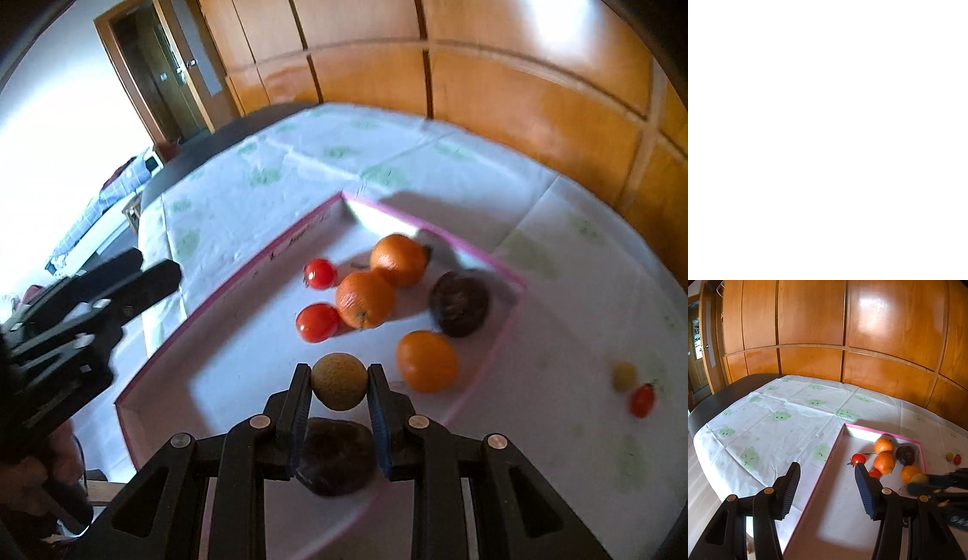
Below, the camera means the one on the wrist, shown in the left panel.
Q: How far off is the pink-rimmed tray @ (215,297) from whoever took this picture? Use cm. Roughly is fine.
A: 20 cm
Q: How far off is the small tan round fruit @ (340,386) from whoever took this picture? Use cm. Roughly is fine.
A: 10 cm
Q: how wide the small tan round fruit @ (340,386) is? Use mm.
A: 24 mm
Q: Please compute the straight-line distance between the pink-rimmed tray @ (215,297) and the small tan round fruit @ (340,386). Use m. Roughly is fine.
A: 0.15 m
